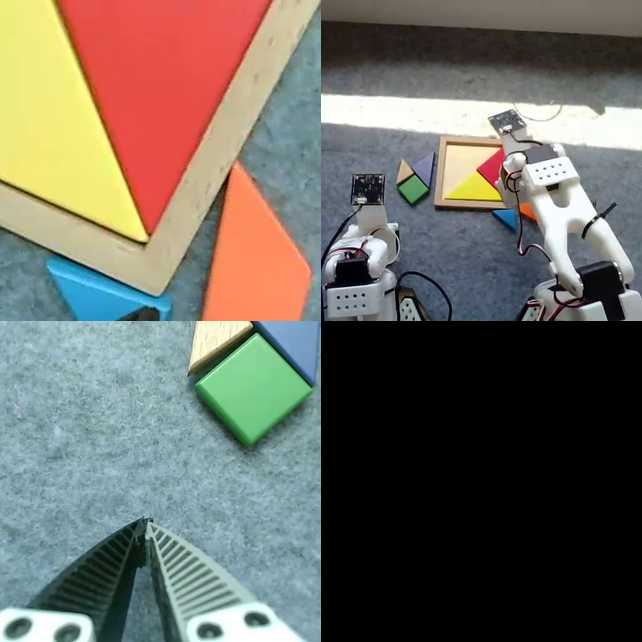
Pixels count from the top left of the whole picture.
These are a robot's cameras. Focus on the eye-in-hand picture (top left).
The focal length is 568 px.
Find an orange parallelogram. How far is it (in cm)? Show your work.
Position in the image: (254, 293)
Edges: (207, 284), (305, 303)
Size in pixels = √((305 - 207)² + (303 - 284)²) = 100 px
Physical size ≈ 2.6 cm
Depth = focal length × physical size / size in pixels = 568 × 2.6 / 100 = 14.8 cm
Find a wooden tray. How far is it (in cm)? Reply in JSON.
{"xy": [254, 78], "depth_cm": 12.9}
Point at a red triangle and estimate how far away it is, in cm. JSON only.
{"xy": [167, 29], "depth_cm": 12.6}
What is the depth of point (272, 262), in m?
0.14
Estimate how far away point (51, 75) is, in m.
0.13
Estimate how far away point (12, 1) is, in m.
0.12
